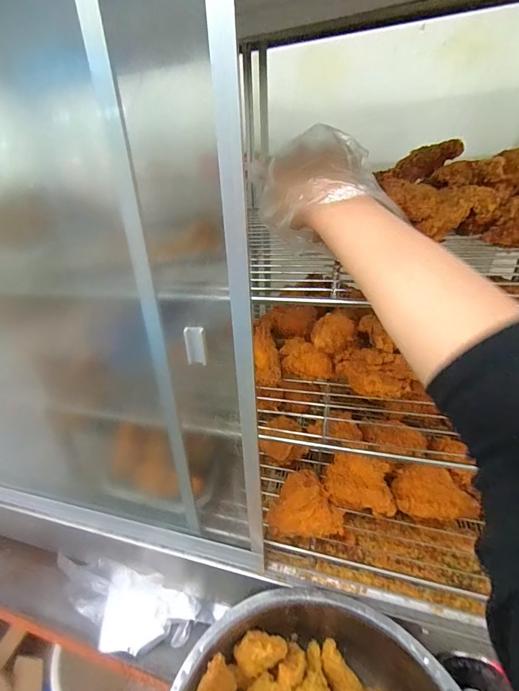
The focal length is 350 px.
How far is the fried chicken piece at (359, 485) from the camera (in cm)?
50.9
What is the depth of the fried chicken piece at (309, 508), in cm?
48.9
